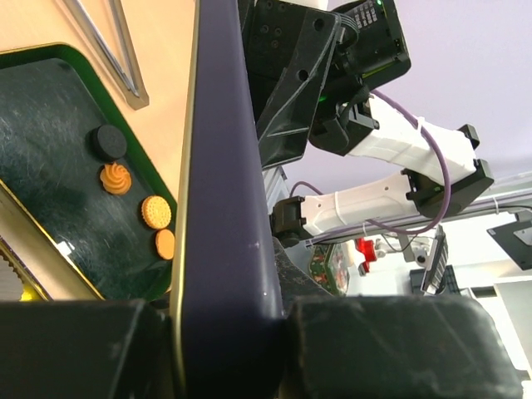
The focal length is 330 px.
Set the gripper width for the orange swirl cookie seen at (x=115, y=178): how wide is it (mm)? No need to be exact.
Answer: 37
